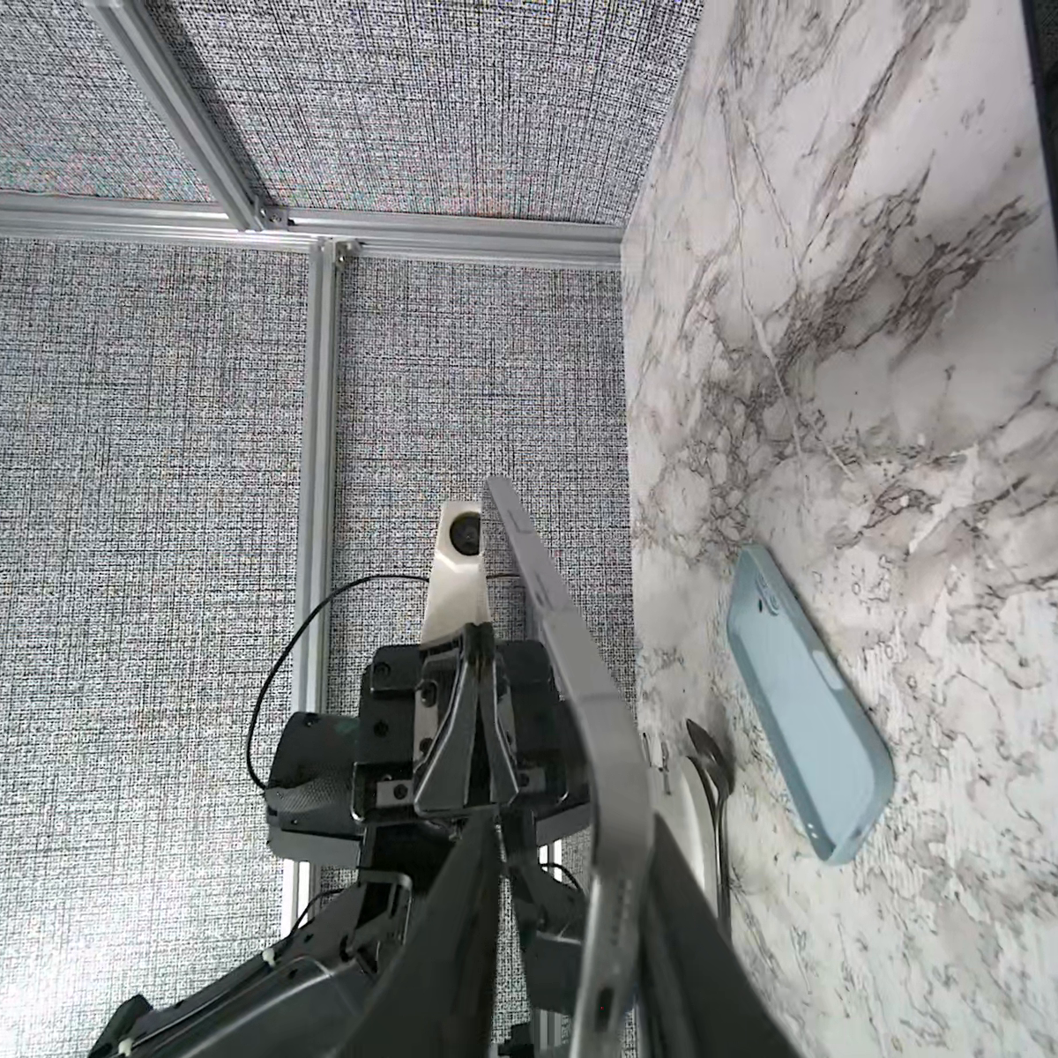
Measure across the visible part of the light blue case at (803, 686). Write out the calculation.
Physical span ~ 16.1 cm
Edge pixels: (746, 544), (864, 838)
Apparent span = sqrt((864 - 746)**2 + (838 - 544)**2) = 317 px
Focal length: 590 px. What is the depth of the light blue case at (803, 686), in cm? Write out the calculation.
Distance = focal length * physical span / apparent span = 590 * 16.1 / 317 = 30.0 cm
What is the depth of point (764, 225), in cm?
35.4
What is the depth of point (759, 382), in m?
0.365
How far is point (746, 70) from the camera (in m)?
0.378
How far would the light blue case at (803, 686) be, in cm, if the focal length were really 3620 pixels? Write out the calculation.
Distance = focal length * physical span / apparent span = 3620 * 16.1 / 317 = 183.9 cm
